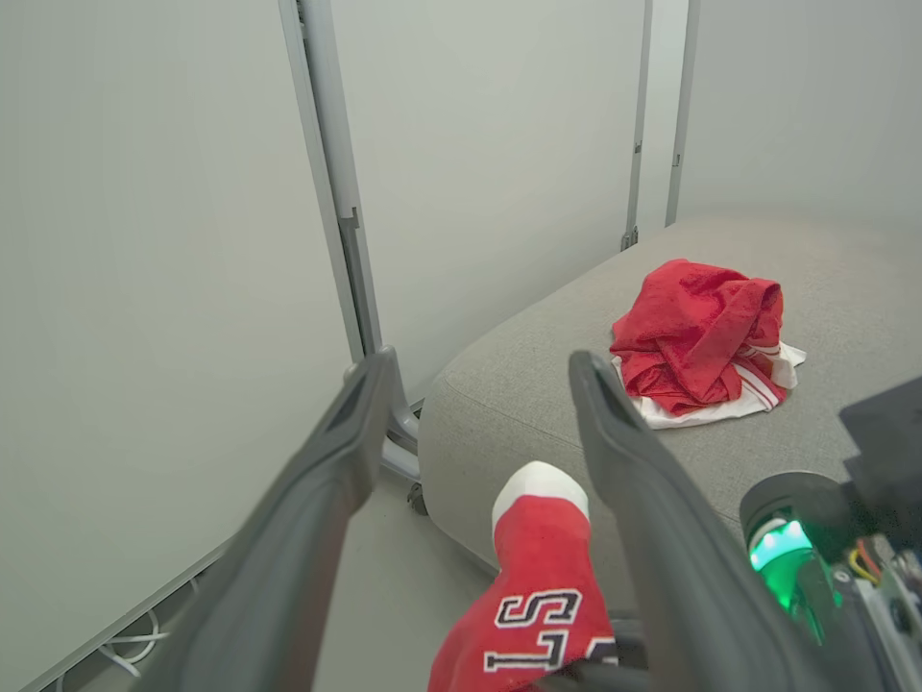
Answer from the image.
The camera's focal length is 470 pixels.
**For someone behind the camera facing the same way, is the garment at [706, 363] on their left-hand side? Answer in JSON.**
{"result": "no"}

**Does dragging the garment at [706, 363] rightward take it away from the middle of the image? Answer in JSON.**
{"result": "yes"}

